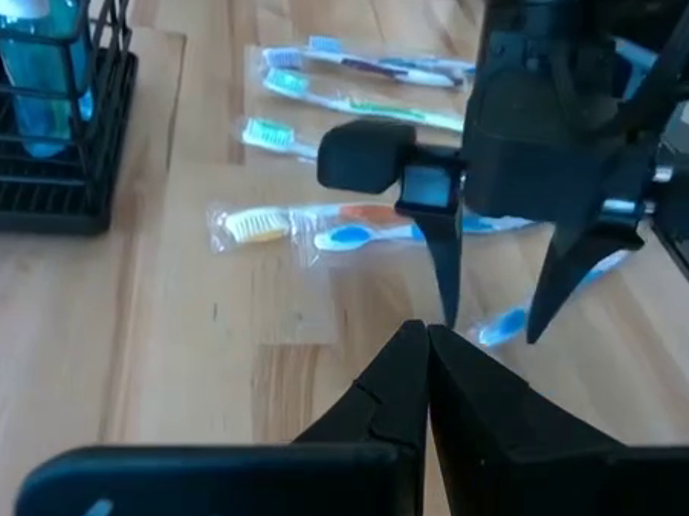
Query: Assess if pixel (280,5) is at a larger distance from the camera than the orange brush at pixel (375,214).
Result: yes
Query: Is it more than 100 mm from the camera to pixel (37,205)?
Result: yes
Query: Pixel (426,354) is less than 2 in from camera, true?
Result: no
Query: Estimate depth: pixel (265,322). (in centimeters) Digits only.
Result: 27.4
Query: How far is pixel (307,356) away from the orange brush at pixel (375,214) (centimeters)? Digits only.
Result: 12.4
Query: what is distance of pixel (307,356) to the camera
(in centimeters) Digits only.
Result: 26.6
